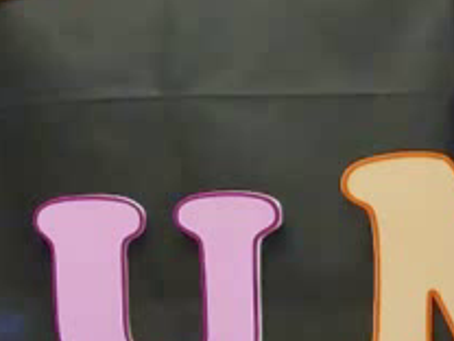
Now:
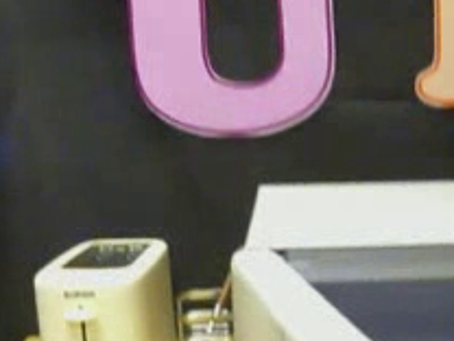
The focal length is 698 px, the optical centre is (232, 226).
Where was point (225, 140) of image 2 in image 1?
out of view
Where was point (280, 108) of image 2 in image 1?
out of view
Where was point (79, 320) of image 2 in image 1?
out of view
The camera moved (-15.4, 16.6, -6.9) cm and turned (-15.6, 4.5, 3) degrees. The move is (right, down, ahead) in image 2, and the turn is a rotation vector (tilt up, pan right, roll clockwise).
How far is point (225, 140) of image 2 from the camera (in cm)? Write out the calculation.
In image 1: out of view, so can't triangulate
Estimated depth ≈ 88.8 cm
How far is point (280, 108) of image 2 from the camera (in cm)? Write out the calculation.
In image 1: out of view, so can't triangulate
Estimated depth ≈ 87.3 cm
